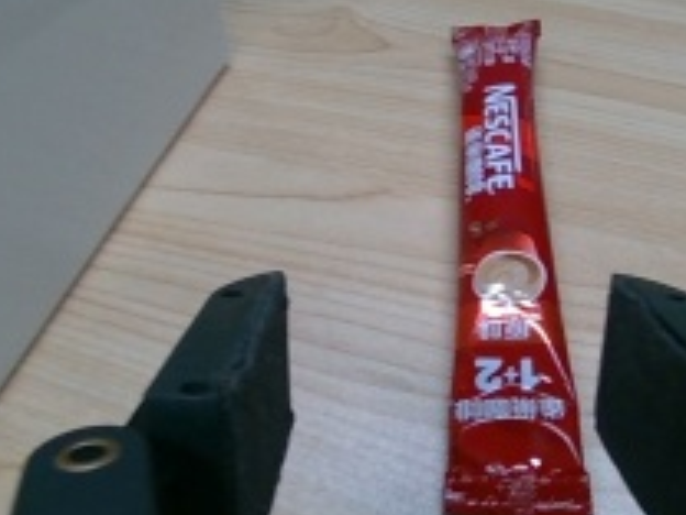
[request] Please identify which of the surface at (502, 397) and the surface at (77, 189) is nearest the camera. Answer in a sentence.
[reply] It's the surface at (502, 397).
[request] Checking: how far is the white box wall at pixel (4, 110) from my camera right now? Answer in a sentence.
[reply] That's 143 millimetres.
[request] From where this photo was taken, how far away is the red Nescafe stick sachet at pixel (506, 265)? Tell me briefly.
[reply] Somewhere near 159 millimetres.
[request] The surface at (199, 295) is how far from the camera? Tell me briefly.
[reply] 172 millimetres from the camera.
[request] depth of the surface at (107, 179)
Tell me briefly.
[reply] Roughly 179 millimetres.
